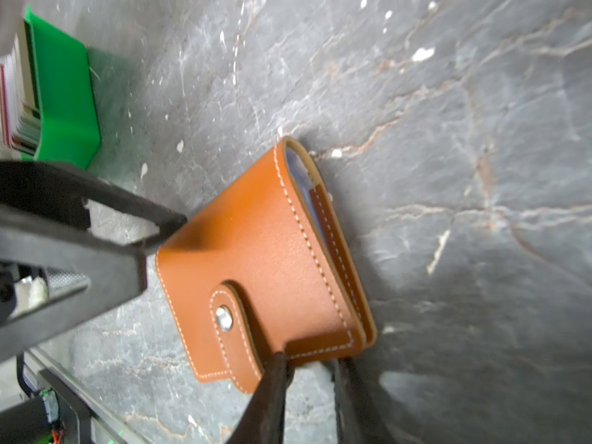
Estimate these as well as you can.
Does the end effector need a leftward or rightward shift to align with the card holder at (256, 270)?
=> left
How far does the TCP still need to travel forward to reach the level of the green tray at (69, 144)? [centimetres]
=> approx. 16.6 centimetres
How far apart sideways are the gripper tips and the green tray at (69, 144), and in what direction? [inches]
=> 8.3 inches left
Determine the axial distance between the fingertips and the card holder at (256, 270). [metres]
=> approx. 0.015 metres
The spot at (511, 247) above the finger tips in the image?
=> yes
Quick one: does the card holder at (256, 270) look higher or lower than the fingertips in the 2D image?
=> higher
